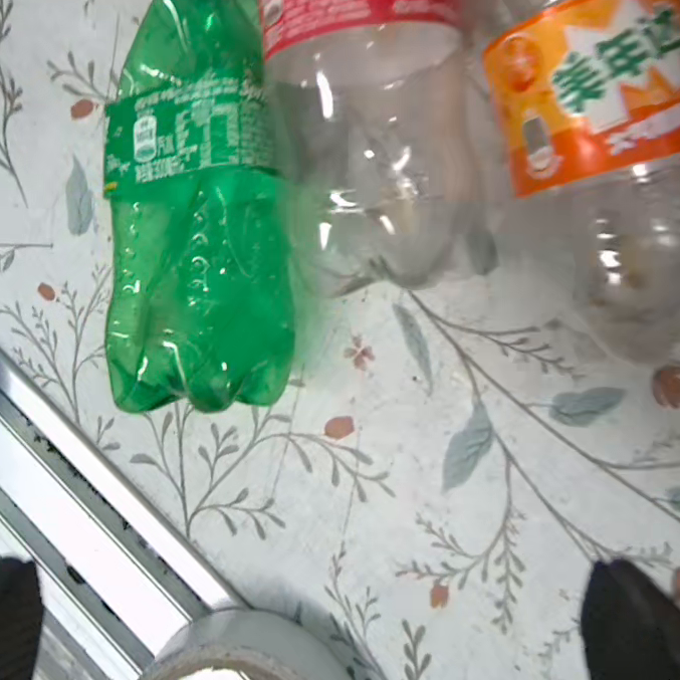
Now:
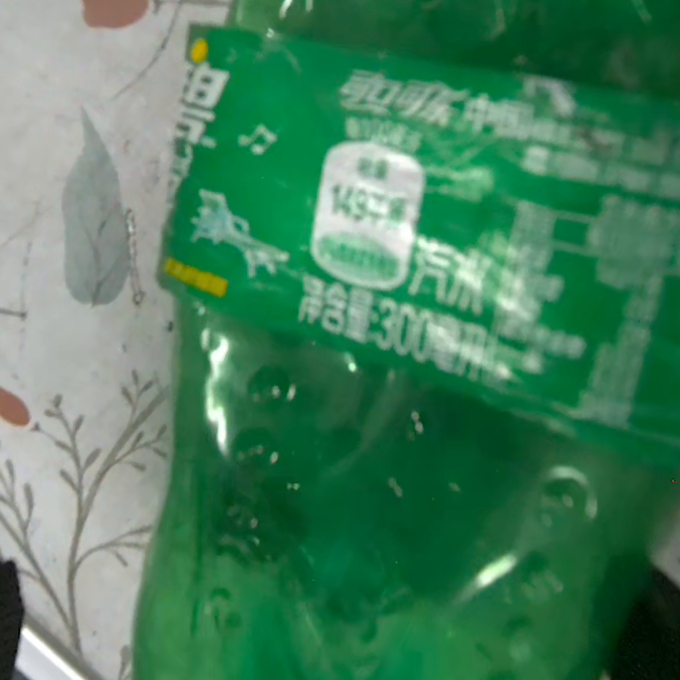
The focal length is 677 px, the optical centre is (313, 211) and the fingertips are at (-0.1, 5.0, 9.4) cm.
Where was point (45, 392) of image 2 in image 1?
[61, 281]
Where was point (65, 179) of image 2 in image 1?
[66, 181]
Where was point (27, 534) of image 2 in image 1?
[54, 358]
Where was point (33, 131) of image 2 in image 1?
[54, 164]
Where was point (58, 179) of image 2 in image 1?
[64, 182]
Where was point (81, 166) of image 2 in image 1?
[72, 175]
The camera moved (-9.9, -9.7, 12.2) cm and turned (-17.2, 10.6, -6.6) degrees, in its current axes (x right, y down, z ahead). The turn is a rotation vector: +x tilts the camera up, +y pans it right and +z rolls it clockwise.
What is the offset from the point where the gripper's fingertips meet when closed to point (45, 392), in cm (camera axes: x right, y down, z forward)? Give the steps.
Match in image 1: (61, 281)
Lens distortion: small
Corrected for the turn = (61, 281) rotated by (17.2, -10.6, 6.6) degrees = (-97, 31)
Parallax in y = 31 - 392 = -361 px
Pixels from centre = 31 - 211 = -180 px
Depth = (focal length * move down - pixels from centre * move ahead) / parallax = (677 * (-9.7) - (-180) * 12.2) / (-361) = (-6566.9 - (-2196)) / (-361) = -4370.9 / (-361) = 12.1 cm
Right of the camera: about -4.8 cm
Down from the camera: about 3.0 cm
From the fingertips = (right, down, depth) - fingertips = (-4.8, 3.0, 12.1) - (-0.1, 5.0, 9.4) = (-4.7, -2.0, 2.7) cm
Between the fingers? no
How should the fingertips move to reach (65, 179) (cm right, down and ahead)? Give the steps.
Match in image 1: (66, 181)
Lens distortion: small
Corrected for the turn = (66, 181) rotated by (17.2, -10.6, 6.6) degrees = (-94, -88)
Parallax in y = -88 - 179 = -267 px
Pixels from centre = -88 - 211 = -299 px
Depth = (focal length * move down - pixels from centre * move ahead) / parallax = (677 * (-9.7) - (-299) * 12.2) / (-267) = (-6566.9 - (-3647.8)) / (-267) = -2919.1 / (-267) = 10.9 cm
Right of the camera = (x - centre x) * depth / focal length = (65 - 313) * 10.9 / 677 = -4.0 cm
Down from the camera = (y - centre y) * depth / focal length = (179 - 211) * 10.9 / 677 = -0.5 cm
From the fingertips = (right, down, depth) - fingertips = (-4.0, -0.5, 10.9) - (-0.1, 5.0, 9.4) = (-3.9, -5.5, 1.5) cm
Between the fingers? no
